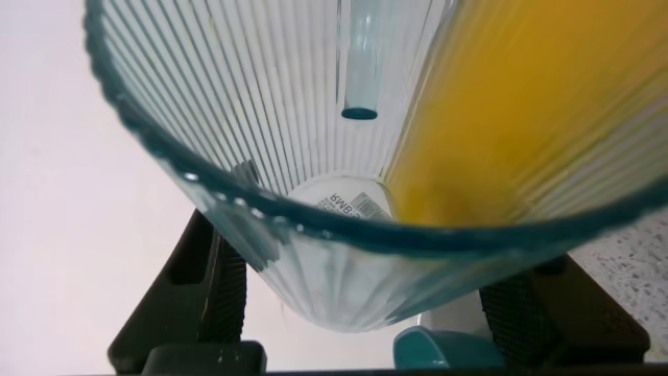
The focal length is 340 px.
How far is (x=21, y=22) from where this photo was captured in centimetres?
33.0

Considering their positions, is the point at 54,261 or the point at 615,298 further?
the point at 54,261

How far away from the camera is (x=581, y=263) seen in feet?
0.772

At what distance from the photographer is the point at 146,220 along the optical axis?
42.6 cm

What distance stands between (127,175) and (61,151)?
0.232ft

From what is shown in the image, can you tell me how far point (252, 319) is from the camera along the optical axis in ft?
1.601

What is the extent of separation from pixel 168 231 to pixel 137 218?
40 mm

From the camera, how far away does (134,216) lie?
421mm

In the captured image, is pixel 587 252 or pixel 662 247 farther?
pixel 587 252

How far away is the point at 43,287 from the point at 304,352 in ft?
1.214

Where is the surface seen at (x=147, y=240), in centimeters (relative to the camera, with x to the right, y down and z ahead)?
(-23.3, 7.0, 43.5)

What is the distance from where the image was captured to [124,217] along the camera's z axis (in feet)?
1.374

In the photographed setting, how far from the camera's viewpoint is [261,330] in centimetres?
49.8

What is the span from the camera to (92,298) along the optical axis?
0.449 m

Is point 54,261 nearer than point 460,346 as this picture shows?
No

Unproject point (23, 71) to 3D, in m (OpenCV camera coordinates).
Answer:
(-0.313, -0.119, 0.344)

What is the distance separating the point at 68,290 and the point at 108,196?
150 mm

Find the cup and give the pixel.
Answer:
(313, 282)
